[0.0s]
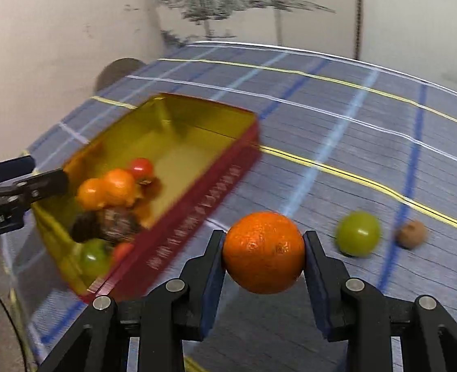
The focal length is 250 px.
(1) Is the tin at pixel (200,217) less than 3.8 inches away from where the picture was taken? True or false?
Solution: False
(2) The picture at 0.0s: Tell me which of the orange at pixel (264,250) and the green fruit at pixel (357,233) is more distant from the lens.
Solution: green fruit
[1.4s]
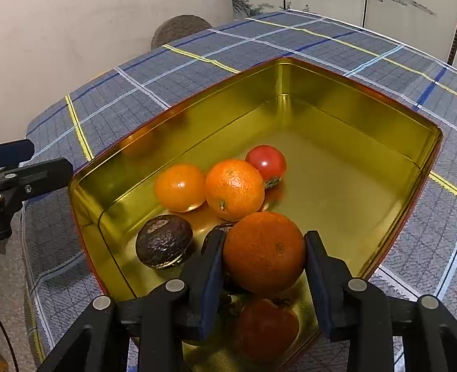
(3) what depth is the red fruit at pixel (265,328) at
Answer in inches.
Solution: 4.1
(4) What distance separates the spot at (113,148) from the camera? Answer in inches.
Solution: 6.8
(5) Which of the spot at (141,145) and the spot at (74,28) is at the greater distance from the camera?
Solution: spot at (74,28)
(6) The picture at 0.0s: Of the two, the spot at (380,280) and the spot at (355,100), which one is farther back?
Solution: spot at (355,100)
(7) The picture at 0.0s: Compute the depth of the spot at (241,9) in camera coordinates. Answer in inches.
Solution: 41.9
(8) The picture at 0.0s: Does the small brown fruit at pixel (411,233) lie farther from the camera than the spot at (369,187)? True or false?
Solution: False
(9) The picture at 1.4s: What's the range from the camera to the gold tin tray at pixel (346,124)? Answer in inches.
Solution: 8.7
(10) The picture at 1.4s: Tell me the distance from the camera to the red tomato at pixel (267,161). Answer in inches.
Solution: 6.8
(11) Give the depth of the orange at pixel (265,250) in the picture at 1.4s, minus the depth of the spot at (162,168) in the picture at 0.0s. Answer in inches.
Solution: -7.7
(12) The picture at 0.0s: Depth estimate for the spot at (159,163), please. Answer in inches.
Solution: 12.0
